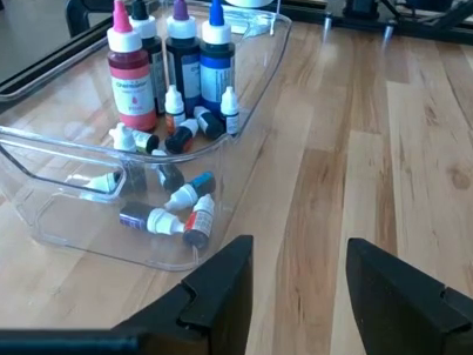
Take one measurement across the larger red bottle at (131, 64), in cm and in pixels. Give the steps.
Physical span ≈ 3.4 cm
Endpoints: (110, 68), (148, 62)
Apparent span = √((148 − 110)² + (68 − 62)²) = 38 px
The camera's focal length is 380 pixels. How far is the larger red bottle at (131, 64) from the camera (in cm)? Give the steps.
Depth = focal length × physical span / apparent span = 380 × 3.4 / 38 = 34.0 cm
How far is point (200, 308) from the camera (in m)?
0.064
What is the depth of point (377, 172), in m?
0.367
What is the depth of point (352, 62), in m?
0.567
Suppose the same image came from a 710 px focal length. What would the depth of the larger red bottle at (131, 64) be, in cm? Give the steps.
Depth = focal length × physical span / apparent span = 710 × 3.4 / 38 = 63.5 cm
